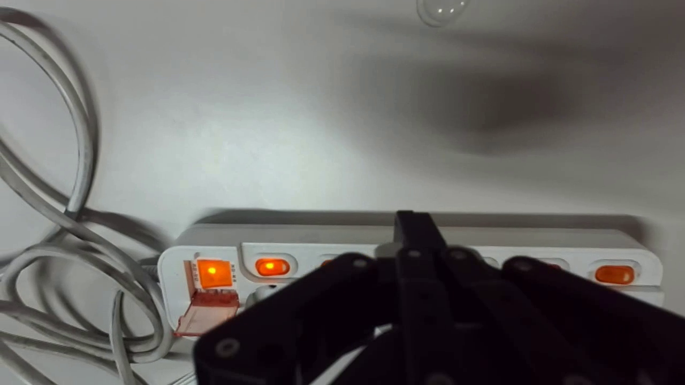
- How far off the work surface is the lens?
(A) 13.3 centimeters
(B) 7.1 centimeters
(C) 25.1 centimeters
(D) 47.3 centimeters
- (C) 25.1 centimeters
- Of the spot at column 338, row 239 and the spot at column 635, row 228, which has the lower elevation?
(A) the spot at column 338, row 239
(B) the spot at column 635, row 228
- (B) the spot at column 635, row 228
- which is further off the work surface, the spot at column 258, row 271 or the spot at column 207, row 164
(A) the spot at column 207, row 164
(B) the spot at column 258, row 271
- (B) the spot at column 258, row 271
